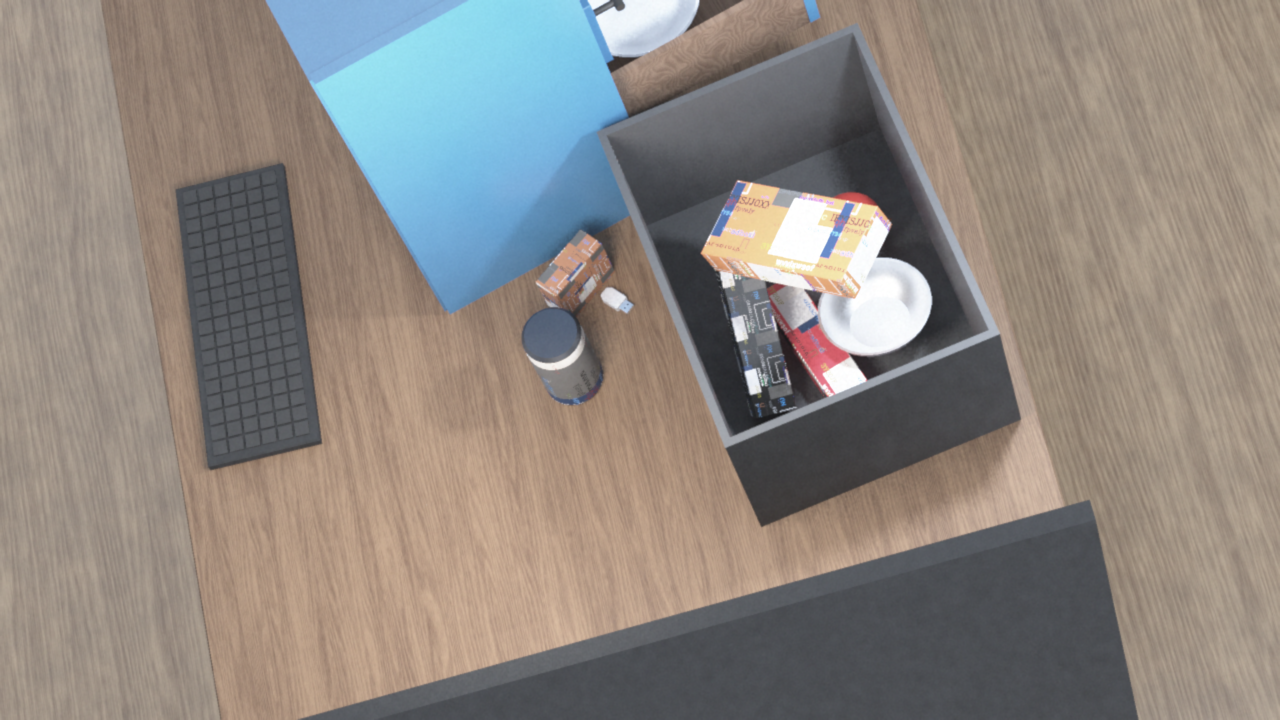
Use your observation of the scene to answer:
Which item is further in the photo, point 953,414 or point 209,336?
point 209,336

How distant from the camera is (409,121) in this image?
11.456ft

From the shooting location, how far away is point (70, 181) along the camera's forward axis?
5.148 m

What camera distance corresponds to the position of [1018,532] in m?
3.020

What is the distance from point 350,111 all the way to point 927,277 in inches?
27.43

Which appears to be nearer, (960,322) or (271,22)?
(960,322)

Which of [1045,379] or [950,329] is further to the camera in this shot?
[1045,379]

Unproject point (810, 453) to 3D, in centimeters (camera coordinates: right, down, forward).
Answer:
(17.6, 9.7, 354.5)

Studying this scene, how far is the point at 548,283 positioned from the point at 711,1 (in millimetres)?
359

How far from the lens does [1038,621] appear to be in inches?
126.01

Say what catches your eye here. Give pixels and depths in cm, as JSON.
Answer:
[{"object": "box", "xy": [756, 344], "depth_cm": 366.0}]

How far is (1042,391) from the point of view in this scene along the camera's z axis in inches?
184.83

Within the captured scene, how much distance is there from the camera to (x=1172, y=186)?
4.783 m

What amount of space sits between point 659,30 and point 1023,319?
1148 mm

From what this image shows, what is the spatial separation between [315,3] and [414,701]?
74.9 cm

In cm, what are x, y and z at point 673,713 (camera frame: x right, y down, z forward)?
(3.1, 33.1, 321.2)

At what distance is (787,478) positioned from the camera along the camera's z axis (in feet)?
11.740

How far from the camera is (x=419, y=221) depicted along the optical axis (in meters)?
3.655
